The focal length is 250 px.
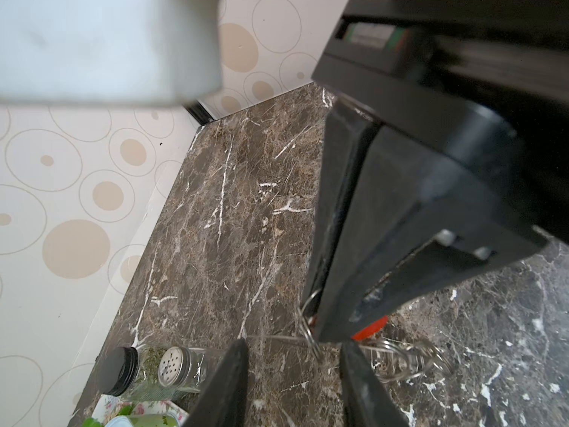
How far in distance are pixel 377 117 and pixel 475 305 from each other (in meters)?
0.245

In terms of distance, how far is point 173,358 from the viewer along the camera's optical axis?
0.851 ft

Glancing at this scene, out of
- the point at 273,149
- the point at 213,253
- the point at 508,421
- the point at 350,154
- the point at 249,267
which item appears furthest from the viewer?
the point at 273,149

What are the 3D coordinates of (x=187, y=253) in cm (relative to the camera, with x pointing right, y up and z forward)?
(-18.0, -6.9, 47.6)

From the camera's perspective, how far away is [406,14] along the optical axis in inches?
2.40

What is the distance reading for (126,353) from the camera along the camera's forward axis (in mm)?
278

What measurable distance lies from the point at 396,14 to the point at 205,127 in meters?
0.689

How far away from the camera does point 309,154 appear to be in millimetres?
428

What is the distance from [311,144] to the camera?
0.437 m

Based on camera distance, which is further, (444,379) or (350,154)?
(444,379)

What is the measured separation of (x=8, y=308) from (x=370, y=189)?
59.6 centimetres

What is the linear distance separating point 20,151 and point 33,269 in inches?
7.37

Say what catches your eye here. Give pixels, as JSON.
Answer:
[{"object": "small split ring", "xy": [306, 328]}, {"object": "red-orange key tag", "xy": [370, 330]}]

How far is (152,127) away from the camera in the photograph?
0.641 m

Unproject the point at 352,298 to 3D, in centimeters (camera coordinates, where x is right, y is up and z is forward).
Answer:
(2.3, -2.6, 8.3)

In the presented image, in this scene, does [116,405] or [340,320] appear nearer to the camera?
[340,320]

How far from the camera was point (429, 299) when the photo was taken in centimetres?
24.6

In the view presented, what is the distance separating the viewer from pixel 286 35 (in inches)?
20.91
